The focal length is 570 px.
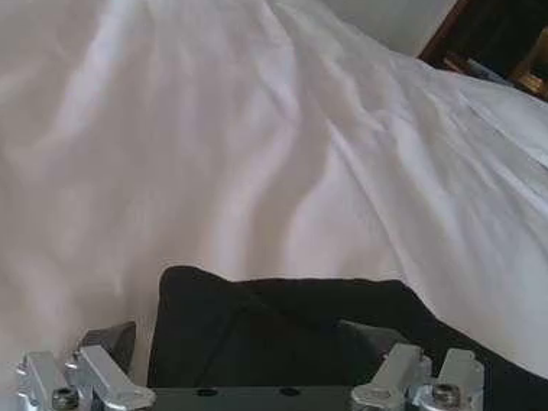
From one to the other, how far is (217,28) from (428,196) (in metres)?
0.262

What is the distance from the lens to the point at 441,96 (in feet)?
4.006

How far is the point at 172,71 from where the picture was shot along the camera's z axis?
16.83 inches

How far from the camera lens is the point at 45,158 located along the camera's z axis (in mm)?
266

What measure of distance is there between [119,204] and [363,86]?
55.0cm

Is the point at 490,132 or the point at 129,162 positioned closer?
the point at 129,162

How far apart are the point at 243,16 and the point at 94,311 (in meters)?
0.546

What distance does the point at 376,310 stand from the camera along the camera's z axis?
0.945ft

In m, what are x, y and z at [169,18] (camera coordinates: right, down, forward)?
(-0.097, -0.174, 0.525)

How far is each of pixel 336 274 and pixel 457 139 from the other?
0.583m

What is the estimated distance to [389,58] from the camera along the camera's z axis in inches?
50.22

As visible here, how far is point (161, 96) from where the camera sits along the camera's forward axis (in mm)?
386

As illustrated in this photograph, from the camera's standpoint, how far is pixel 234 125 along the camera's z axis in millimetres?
415

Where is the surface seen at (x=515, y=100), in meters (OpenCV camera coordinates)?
(0.527, -0.231, 1.327)

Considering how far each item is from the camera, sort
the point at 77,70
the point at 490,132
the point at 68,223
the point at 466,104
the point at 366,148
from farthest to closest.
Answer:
the point at 466,104 > the point at 490,132 > the point at 366,148 > the point at 77,70 > the point at 68,223

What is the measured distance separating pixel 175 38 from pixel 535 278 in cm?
35.6

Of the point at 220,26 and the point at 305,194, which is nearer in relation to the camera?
the point at 305,194

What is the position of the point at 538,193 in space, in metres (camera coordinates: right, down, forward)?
(0.349, -0.016, 0.806)

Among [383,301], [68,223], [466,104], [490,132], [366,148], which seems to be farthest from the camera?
[466,104]

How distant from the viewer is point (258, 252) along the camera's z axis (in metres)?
0.307

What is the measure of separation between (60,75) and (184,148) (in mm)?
87

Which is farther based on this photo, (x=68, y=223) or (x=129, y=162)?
(x=129, y=162)

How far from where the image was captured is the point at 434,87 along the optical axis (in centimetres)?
128.5
